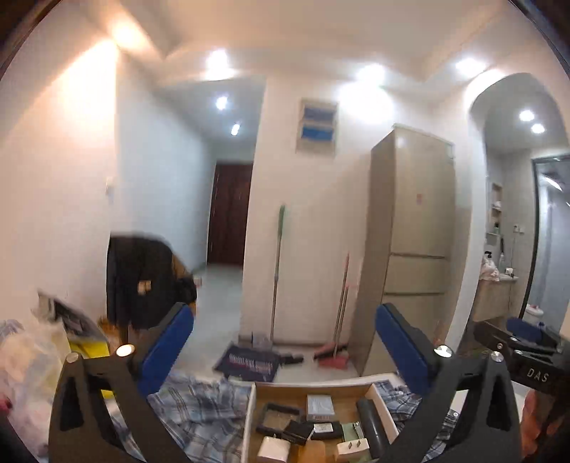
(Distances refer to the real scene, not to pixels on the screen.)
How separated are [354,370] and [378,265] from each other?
33.06 inches

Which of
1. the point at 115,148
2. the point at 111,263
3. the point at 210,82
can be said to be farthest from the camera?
the point at 210,82

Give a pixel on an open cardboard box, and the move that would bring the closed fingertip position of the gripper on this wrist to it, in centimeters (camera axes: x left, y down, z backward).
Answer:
(314,387), offset (-5.5, 24.1, -21.0)

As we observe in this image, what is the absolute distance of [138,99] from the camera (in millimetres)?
1440

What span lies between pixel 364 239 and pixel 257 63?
5.943 ft

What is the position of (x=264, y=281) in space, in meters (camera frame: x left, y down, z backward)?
(0.156, 0.316, -1.679)

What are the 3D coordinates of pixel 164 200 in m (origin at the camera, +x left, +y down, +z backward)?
(1.534, -0.515, -2.473)

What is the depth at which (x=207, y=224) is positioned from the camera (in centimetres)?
424.9

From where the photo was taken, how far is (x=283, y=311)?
1.69 meters

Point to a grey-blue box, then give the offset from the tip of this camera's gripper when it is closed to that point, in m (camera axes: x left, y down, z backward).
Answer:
(321,408), offset (-0.063, 0.255, -0.162)

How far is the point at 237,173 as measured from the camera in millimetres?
4189

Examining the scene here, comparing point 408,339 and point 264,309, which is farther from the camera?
point 264,309

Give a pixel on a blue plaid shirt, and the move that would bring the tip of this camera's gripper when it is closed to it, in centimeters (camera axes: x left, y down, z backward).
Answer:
[200,410], offset (14.7, 26.1, -14.5)

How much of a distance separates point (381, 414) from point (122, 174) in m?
2.29

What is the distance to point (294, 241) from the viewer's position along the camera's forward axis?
5.454 ft

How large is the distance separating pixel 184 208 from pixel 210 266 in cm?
152.1

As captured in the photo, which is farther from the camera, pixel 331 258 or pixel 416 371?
pixel 331 258

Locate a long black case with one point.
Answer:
(371, 424)

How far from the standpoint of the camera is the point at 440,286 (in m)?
1.19

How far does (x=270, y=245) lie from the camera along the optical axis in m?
1.67

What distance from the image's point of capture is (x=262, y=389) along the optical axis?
33.7 cm
